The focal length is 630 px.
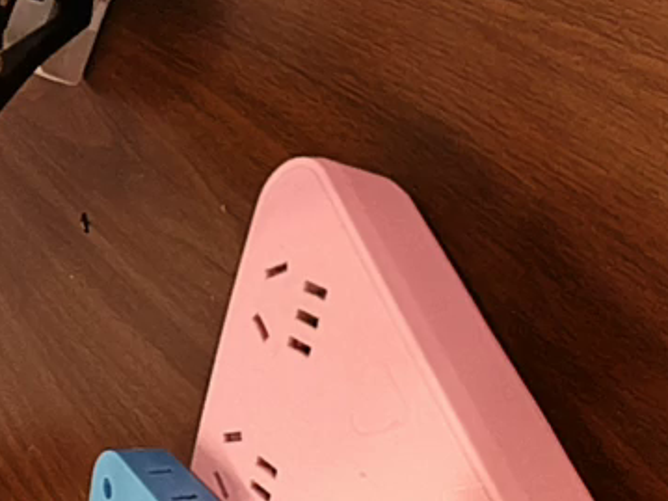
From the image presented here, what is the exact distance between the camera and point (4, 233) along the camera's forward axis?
291 millimetres

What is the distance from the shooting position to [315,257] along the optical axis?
0.13 metres

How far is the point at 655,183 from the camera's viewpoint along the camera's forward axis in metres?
0.13

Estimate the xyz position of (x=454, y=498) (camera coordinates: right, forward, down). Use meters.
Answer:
(0.019, 0.098, 0.041)

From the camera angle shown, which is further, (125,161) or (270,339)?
(125,161)

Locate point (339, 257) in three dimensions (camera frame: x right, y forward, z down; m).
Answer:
(0.001, 0.128, 0.002)

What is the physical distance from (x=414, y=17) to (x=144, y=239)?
0.400ft

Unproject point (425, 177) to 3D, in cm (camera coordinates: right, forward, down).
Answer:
(2.3, 16.1, -1.9)

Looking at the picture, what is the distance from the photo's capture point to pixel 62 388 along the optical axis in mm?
247

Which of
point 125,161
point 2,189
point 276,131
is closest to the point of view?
point 276,131

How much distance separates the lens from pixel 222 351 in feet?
0.50

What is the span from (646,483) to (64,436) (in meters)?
0.22

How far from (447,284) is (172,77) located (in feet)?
0.47

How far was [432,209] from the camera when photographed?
15.9 cm

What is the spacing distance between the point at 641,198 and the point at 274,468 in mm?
102

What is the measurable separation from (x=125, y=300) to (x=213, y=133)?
0.07 meters

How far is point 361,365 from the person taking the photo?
0.392ft

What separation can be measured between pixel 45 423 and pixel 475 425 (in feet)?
0.72

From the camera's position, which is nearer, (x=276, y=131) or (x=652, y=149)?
(x=652, y=149)

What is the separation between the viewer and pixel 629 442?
124mm

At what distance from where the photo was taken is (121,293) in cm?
22.7

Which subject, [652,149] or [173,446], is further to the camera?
[173,446]

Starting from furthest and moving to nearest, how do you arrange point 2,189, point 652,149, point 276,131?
point 2,189
point 276,131
point 652,149
